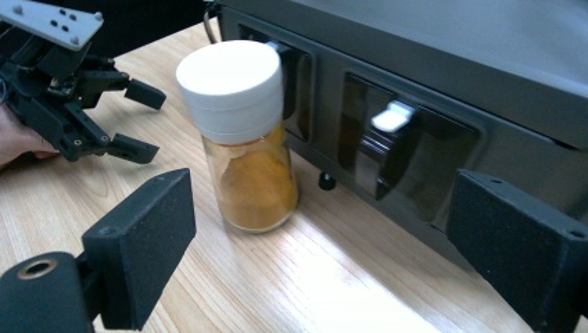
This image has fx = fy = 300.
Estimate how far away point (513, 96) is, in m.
0.133
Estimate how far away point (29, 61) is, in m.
0.262
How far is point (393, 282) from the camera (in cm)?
20.4
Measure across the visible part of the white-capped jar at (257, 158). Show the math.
Physical span: about 13.5 cm
Edge pixels: (220, 43), (279, 224)
Span in the image = sqrt((279 - 220)^2 + (224 - 43)^2) = 190 px
